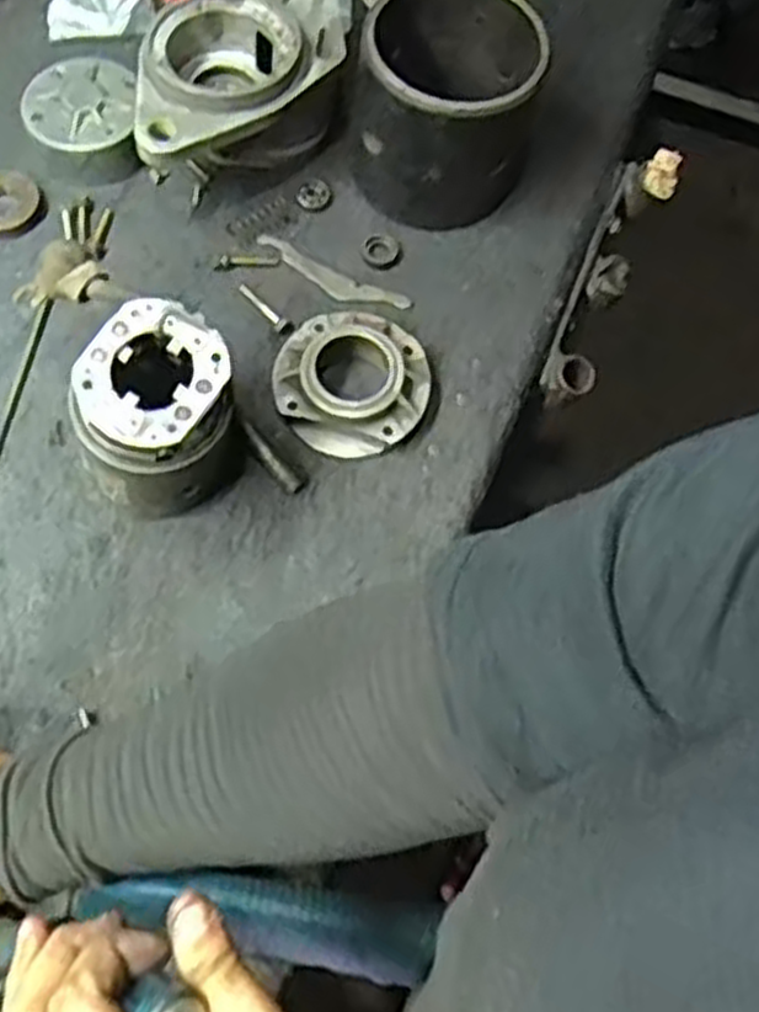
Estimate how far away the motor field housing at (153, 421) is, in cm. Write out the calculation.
Endpoints: (153, 298), (153, 519)
Real size: about 11.3 cm
Size in the image = 519 - 298 = 221 px
Focal length: about 990 px
Distance = focal length * real size / size in the image = 990 * 11.3 / 221 = 50.6 cm
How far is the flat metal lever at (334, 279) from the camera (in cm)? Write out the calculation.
Endpoints: (257, 242), (408, 310)
Real size: about 10.5 cm
Size in the image = sqrt((408 - 257)^2 + (310 - 242)^2) = 166 px
Distance = focal length * real size / size in the image = 990 * 10.5 / 166 = 62.6 cm
